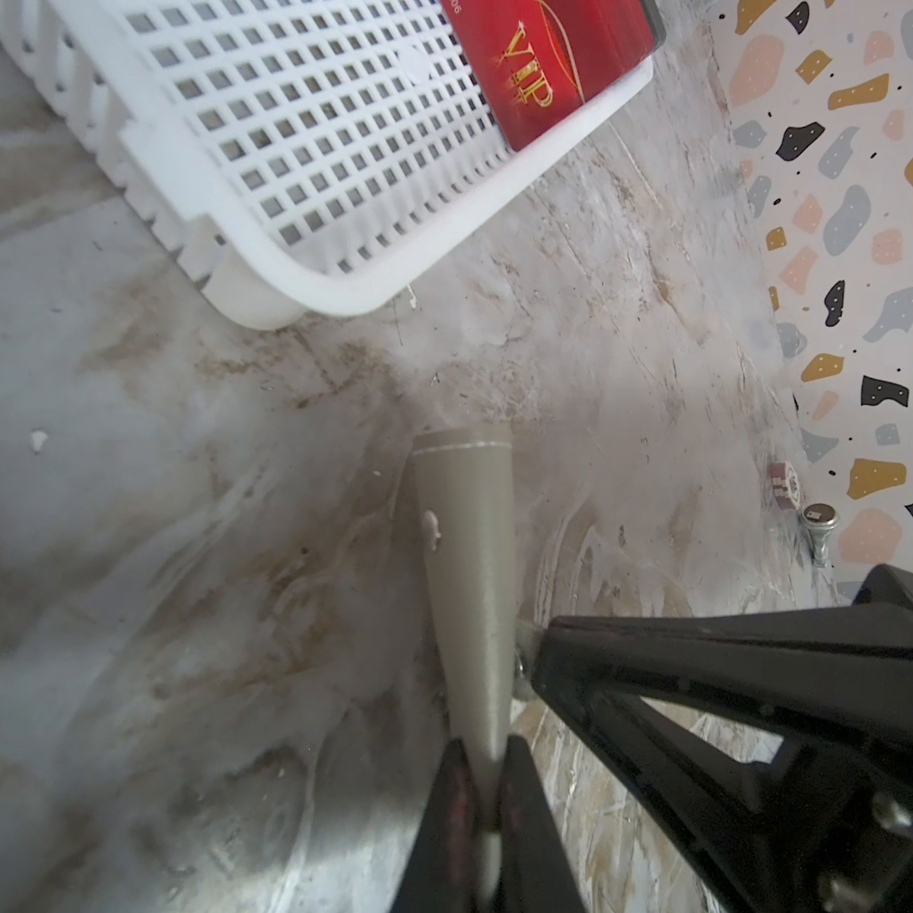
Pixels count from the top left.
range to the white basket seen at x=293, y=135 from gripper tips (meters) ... 0.157
